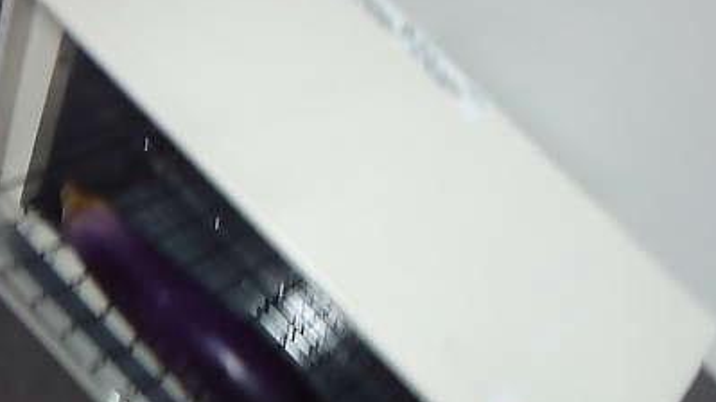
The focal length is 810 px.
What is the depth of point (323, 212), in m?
0.37
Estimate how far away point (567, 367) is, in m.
0.39
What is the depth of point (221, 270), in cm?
54.3
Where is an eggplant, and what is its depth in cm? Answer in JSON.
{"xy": [241, 377], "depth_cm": 41.4}
